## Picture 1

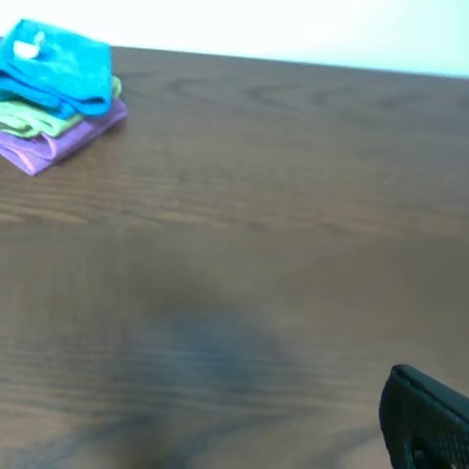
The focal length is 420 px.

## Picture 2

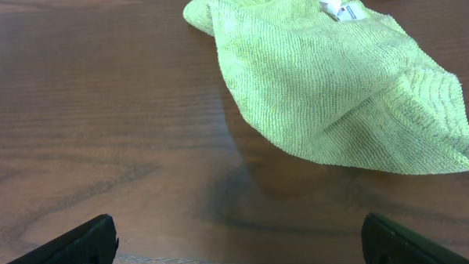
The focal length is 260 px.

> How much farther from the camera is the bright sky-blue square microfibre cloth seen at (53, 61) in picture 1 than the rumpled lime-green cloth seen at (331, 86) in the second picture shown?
10.9 in
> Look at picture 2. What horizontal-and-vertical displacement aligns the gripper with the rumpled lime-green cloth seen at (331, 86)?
right: 2.2 in / up: 1.5 in
